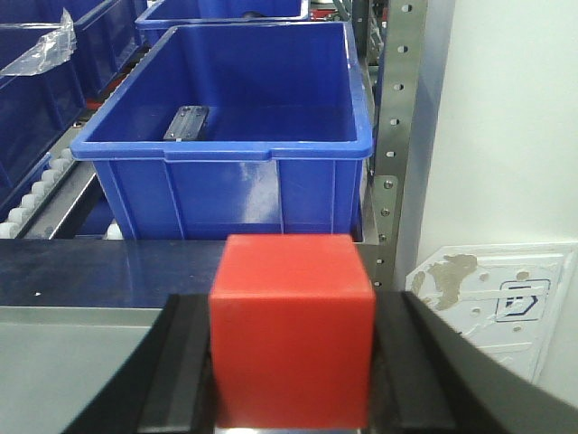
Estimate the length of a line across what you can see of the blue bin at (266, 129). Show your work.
Actual size ≈ 33.8 cm
Endpoints: (78, 135), (370, 127)
Size in pixels = √((370 - 78)² + (135 - 127)²) = 292 px
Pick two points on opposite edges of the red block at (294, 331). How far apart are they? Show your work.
Actual size ≈ 3.3 cm
Endpoints: (211, 331), (372, 331)
Size in pixels = 372 - 211 = 161 px
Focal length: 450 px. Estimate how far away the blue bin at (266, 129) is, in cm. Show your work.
Distance from the camera = focal length × actual size / size in pixels = 450 × 33.8 / 292 = 52.1 cm
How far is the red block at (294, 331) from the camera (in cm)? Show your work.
Distance from the camera = focal length × actual size / size in pixels = 450 × 3.3 / 161 = 9.2 cm
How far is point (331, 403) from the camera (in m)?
0.10
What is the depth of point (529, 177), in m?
0.72
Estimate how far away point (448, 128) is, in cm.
68.3
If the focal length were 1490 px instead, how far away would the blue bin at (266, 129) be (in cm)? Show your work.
Distance from the camera = focal length × actual size / size in pixels = 1490 × 33.8 / 292 = 172.5 cm
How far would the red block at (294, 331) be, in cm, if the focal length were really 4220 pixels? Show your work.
Distance from the camera = focal length × actual size / size in pixels = 4220 × 3.3 / 161 = 86.5 cm
